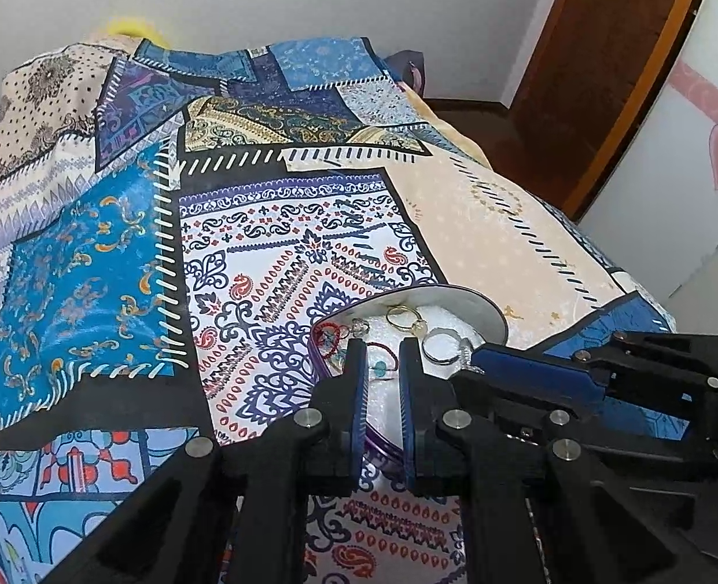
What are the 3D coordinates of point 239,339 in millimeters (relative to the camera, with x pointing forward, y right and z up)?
(195, -69, -28)

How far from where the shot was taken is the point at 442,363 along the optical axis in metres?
0.174

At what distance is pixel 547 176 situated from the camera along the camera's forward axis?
1708 millimetres

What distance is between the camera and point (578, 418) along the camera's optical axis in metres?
0.096

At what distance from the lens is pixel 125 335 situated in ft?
0.538

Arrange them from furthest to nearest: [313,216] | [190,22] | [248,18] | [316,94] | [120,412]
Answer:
[248,18], [190,22], [316,94], [313,216], [120,412]

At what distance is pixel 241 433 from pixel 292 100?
56.2 centimetres

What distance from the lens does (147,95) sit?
1.177 feet

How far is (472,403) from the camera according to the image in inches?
4.98

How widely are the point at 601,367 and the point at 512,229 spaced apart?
0.191 meters

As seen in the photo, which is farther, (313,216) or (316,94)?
(316,94)

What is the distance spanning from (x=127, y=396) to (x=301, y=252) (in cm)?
14.4

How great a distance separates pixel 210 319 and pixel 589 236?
1326mm

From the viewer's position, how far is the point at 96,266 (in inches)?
7.07

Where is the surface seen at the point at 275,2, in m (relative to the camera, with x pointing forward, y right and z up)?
(0.978, -0.345, 1.069)

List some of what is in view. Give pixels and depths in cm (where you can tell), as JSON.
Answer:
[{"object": "gold ring", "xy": [404, 319]}, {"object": "small blue stone", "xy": [381, 366], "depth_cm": 16.9}, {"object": "tin", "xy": [488, 316], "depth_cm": 18.0}, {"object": "silver ring", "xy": [439, 345]}, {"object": "wooden door", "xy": [618, 32], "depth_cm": 99.9}]

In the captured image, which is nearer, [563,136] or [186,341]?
[186,341]

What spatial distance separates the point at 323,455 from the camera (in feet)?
0.245
